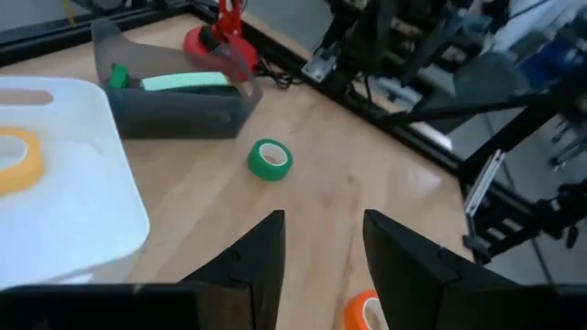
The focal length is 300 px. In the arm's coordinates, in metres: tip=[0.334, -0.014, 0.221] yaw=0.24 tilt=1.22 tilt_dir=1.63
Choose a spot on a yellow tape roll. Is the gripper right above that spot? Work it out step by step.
Yellow tape roll: at (23, 170)
Where the gripper would land: below the picture
Offset right in the picture ~ -0.189 m
Offset up in the picture ~ 0.124 m
Picture right, in the arm's axes = (cos(yaw), sin(yaw)) = (cos(0.24), sin(0.24)) = (0.971, 0.238)
Picture up, in the arm's axes = (-sin(yaw), cos(yaw)) = (-0.238, 0.971)
Move = offset right * picture right + offset up * picture up = -0.189 * (0.971, 0.238) + 0.124 * (-0.238, 0.971) = (-0.213, 0.075) m
Goal = tip + move = (0.334, -0.014) + (-0.213, 0.075) = (0.121, 0.061) m
Distance to move = sqrt((-0.213)**2 + 0.075**2) = 0.226 m
Lined up (within 0.02 m)? 0.226 >= 0.02, so no
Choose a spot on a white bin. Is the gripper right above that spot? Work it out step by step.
White bin: at (74, 220)
Where the gripper would land: below the picture
Offset right in the picture ~ -0.137 m
Offset up in the picture ~ 0.104 m
Picture right, in the arm's axes = (cos(yaw), sin(yaw)) = (cos(0.24), sin(0.24)) = (0.971, 0.238)
Picture up, in the arm's axes = (-sin(yaw), cos(yaw)) = (-0.238, 0.971)
Move = offset right * picture right + offset up * picture up = -0.137 * (0.971, 0.238) + 0.104 * (-0.238, 0.971) = (-0.158, 0.068) m
Goal = tip + move = (0.334, -0.014) + (-0.158, 0.068) = (0.176, 0.054) m
Distance to move = sqrt((-0.158)**2 + 0.068**2) = 0.172 m
Lined up (within 0.02 m)? 0.172 >= 0.02, so no
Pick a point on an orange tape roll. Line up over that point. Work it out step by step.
Orange tape roll: at (363, 312)
Where the gripper would land: below the picture
Offset right in the picture ~ 0.166 m
Offset up in the picture ~ 0.065 m
Picture right, in the arm's axes = (cos(yaw), sin(yaw)) = (cos(0.24), sin(0.24)) = (0.971, 0.238)
Picture up, in the arm's axes = (-sin(yaw), cos(yaw)) = (-0.238, 0.971)
Move = offset right * picture right + offset up * picture up = 0.166 * (0.971, 0.238) + 0.065 * (-0.238, 0.971) = (0.146, 0.103) m
Goal = tip + move = (0.334, -0.014) + (0.146, 0.103) = (0.480, 0.089) m
Distance to move = sqrt(0.146**2 + 0.103**2) = 0.179 m
Lined up already (within 0.02 m)? 0.179 >= 0.02, so no
